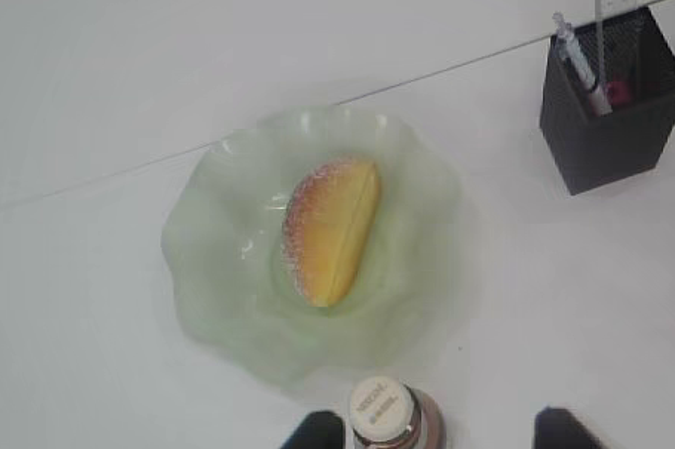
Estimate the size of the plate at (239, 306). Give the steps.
Physical span ≈ 20.9 cm
Edges: (170, 269), (458, 216)
Apparent span = sqrt((458 - 170)^2 + (269 - 216)^2) = 293 px
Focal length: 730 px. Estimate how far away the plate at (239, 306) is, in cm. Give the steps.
Depth = focal length * physical span / apparent span = 730 * 20.9 / 293 = 52.1 cm
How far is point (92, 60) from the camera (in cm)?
67.0
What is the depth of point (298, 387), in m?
0.538
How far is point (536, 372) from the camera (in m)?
0.527
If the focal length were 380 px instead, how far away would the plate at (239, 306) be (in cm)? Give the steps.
Depth = focal length * physical span / apparent span = 380 * 20.9 / 293 = 27.1 cm
